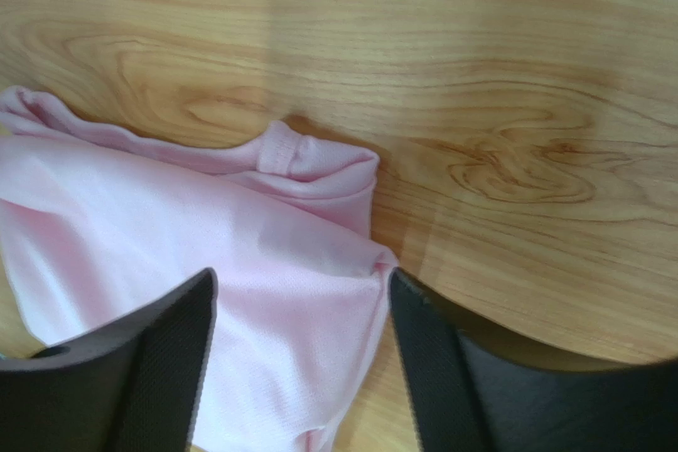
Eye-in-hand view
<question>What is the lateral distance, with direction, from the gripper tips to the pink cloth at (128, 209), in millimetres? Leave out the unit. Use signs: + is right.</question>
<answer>-87</answer>
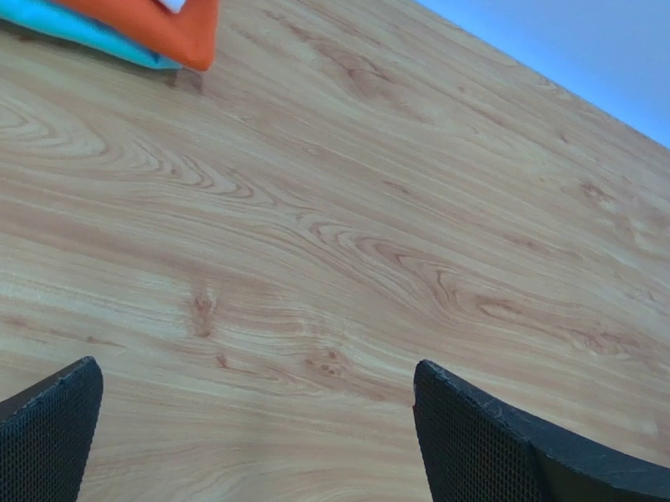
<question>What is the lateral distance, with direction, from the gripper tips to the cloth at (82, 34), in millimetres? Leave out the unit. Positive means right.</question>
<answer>-111</answer>
